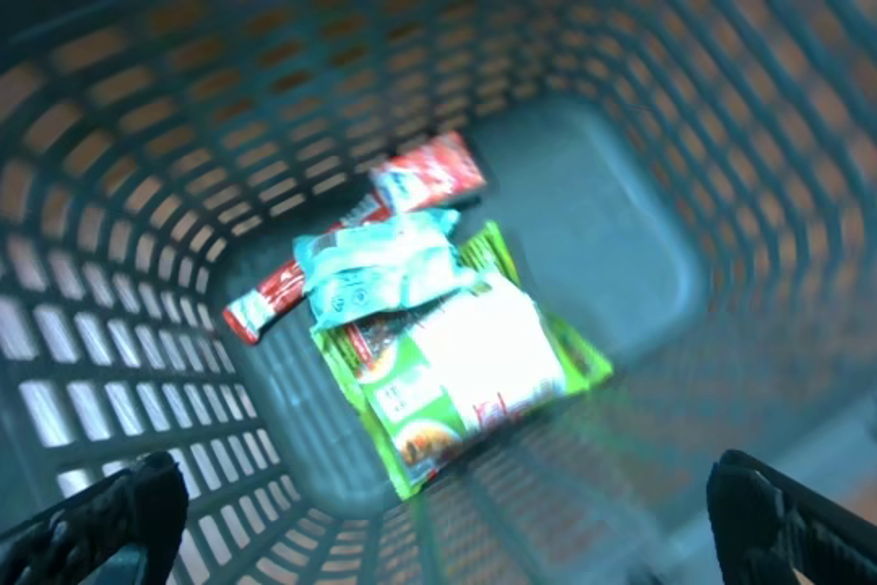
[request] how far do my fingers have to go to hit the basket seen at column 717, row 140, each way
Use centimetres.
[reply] right by 18.2 centimeters, up by 0.9 centimeters, forward by 29.5 centimeters
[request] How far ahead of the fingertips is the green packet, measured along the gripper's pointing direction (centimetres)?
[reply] around 18.5 centimeters
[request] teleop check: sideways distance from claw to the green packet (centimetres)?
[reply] left by 0.6 centimeters
